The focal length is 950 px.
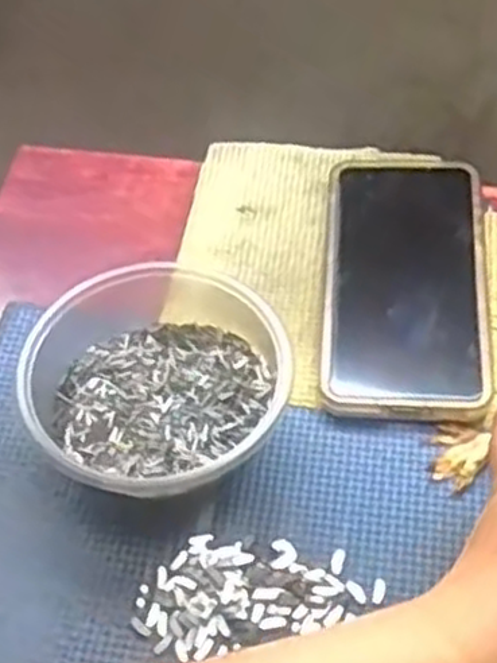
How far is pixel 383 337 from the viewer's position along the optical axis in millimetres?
446

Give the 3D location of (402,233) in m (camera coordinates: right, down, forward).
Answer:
(0.077, -0.048, 0.491)

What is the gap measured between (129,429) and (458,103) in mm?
391

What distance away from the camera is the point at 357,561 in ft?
1.27

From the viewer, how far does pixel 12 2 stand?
77.2 cm

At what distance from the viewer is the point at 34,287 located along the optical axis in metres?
0.50

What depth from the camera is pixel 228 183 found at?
535 millimetres

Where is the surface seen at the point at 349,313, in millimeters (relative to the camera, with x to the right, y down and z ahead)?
(48, -7, 456)

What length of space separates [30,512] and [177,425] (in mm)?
77

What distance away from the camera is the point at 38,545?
0.40 meters

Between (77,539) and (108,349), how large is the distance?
92 millimetres

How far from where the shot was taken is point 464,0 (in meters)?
0.63

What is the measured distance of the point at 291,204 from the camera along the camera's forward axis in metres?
0.52

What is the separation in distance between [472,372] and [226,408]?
0.11 metres

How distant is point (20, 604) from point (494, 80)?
0.47 metres

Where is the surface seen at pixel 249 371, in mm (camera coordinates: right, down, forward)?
(0, 18, 417)

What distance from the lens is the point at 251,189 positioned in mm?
530

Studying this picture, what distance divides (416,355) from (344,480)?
2.74 inches
